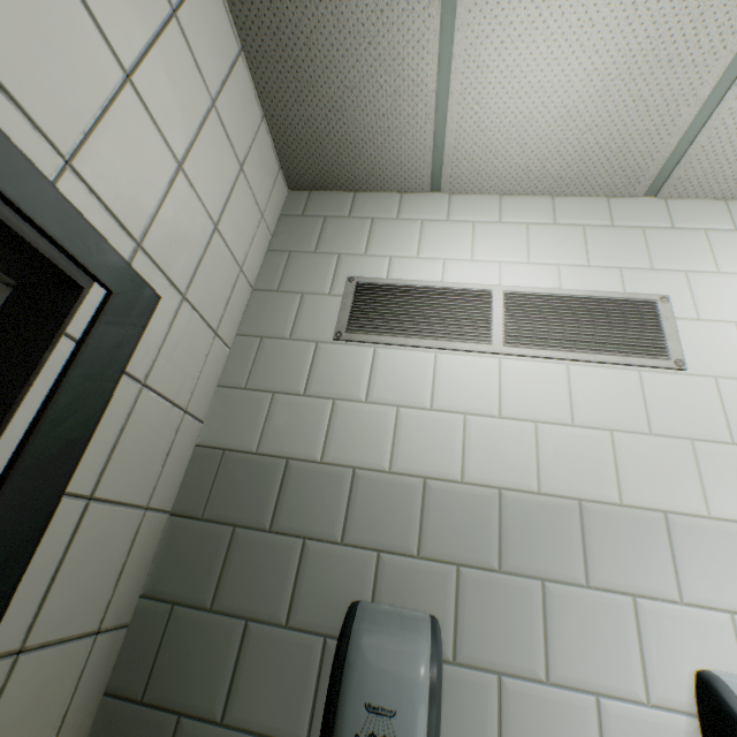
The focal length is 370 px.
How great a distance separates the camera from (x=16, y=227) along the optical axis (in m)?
0.75

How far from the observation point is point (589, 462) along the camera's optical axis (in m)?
1.25

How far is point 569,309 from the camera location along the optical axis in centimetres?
151

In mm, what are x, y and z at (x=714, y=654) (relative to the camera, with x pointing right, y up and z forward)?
(937, -775, 998)

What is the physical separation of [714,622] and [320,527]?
3.80ft

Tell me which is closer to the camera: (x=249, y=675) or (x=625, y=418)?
(x=249, y=675)

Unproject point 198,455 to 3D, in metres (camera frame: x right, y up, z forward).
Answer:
(-0.64, -0.33, 1.39)

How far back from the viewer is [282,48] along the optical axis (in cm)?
145

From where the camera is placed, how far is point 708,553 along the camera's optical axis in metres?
1.10

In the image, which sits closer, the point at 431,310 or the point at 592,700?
the point at 592,700

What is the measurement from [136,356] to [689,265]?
7.02 feet

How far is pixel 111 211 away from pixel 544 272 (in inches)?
62.5

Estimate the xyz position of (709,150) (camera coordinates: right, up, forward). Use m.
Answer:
(1.42, 0.91, 1.53)

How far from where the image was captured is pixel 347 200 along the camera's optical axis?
76.9 inches

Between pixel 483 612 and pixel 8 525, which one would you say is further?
pixel 483 612

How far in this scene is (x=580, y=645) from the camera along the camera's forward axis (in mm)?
1033

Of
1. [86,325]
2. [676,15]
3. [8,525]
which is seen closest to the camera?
[8,525]

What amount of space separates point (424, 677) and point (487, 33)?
6.57ft

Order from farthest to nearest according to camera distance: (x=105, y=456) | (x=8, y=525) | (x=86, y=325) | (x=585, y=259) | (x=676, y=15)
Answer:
1. (x=585, y=259)
2. (x=676, y=15)
3. (x=105, y=456)
4. (x=86, y=325)
5. (x=8, y=525)

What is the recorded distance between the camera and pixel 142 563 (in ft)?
3.92

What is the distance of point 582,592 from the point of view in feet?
3.57

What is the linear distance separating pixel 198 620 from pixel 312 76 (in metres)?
2.04

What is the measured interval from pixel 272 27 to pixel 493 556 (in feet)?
6.67
